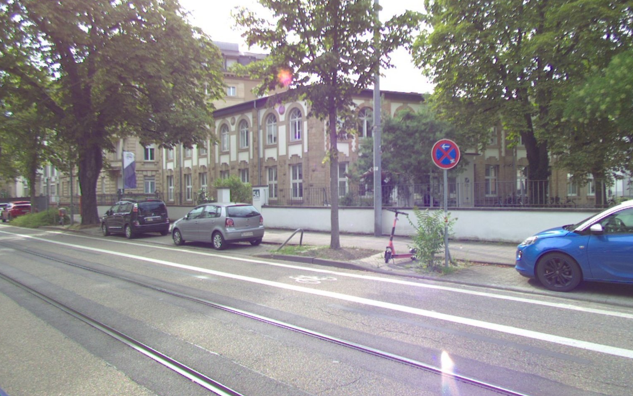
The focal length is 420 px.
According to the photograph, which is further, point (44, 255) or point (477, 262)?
point (44, 255)

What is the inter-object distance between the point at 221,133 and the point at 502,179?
21339 millimetres

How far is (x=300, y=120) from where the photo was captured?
26.6 meters

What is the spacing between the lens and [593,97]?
48.3 feet

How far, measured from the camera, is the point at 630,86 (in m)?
13.9

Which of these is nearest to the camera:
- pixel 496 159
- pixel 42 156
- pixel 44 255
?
pixel 44 255

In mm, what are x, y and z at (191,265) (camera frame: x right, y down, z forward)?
(-2921, 1521, 9908)

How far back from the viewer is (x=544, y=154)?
20.6 metres

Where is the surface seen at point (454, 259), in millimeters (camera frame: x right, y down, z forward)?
(3039, 1314, 9135)

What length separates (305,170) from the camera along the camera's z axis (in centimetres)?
2601

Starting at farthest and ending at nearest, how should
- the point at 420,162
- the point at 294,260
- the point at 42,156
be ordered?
the point at 42,156 > the point at 420,162 > the point at 294,260

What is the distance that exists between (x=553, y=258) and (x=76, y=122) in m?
23.6

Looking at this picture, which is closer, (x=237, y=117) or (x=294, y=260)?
(x=294, y=260)

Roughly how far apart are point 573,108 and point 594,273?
40.2 feet

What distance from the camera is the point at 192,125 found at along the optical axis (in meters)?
19.9

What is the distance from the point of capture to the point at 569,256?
21.2 feet

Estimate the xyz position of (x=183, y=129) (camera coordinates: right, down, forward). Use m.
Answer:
(-6.31, -3.19, 20.08)

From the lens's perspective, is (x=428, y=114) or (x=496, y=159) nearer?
(x=428, y=114)

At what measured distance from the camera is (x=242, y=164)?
30.4 m

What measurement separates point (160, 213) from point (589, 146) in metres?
18.3

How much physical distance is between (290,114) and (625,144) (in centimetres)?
1806

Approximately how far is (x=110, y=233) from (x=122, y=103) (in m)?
5.93

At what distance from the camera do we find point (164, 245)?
606 inches
